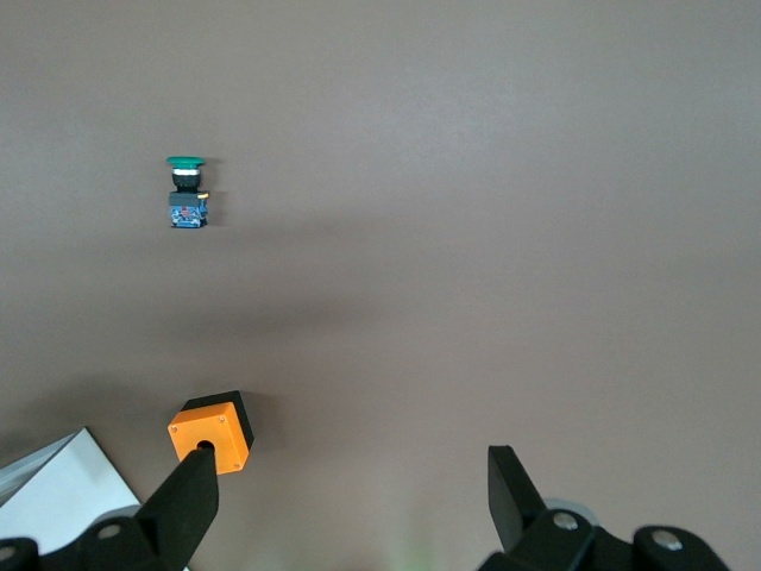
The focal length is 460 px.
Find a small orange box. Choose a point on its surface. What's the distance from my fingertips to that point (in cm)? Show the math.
Where the fingertips would meet: at (352, 455), depth ≈ 16.4 cm
Small orange box: at (209, 433), depth ≈ 54.8 cm
Ahead = object depth - fingertip depth = 54.8 - 16.4 = 38.4 cm
Right of the fingertips ≈ -19.7 cm
Down from the fingertips ≈ 11.5 cm
Distance = √(ahead² + right² + down²) = √(38.4² + (-19.7)² + 11.5²) = 44.7 cm
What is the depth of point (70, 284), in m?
0.561
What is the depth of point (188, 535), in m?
0.129
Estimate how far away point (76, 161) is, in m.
0.524
